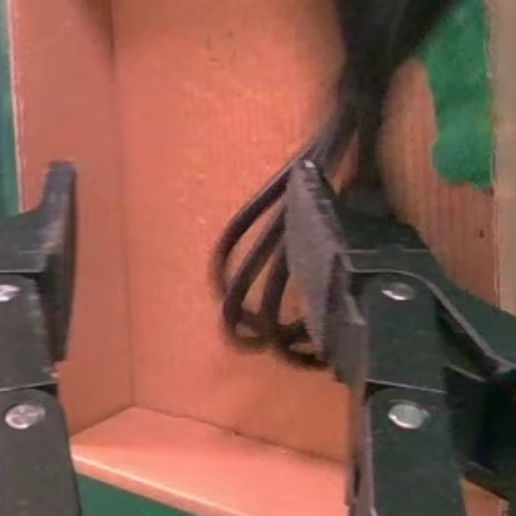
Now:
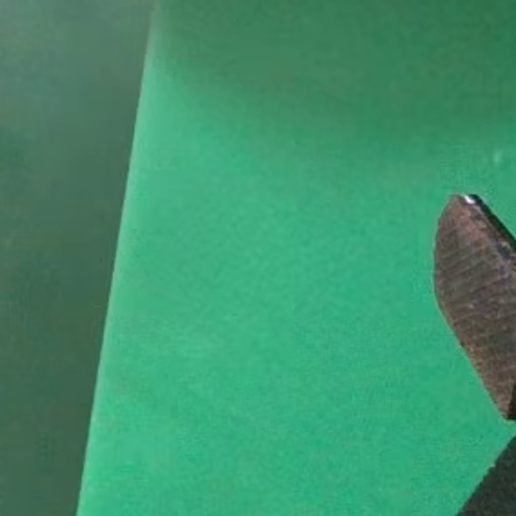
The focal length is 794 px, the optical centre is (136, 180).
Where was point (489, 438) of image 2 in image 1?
out of view
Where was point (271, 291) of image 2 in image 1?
out of view
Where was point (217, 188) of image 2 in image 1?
out of view
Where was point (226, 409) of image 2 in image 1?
out of view
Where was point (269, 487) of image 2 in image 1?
out of view
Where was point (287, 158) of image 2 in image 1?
out of view
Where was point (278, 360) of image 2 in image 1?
out of view
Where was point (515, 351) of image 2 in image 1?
on the gripper
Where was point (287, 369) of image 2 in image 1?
out of view
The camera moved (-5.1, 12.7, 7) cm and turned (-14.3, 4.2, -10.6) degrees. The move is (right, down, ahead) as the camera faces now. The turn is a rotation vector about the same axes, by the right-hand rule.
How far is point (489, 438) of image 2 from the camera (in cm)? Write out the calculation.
Same point in image 1: out of view, so can't triangulate
Depth ≈ 25.8 cm
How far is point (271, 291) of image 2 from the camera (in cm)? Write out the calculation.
Same point in image 1: out of view, so can't triangulate
Depth ≈ 30.7 cm
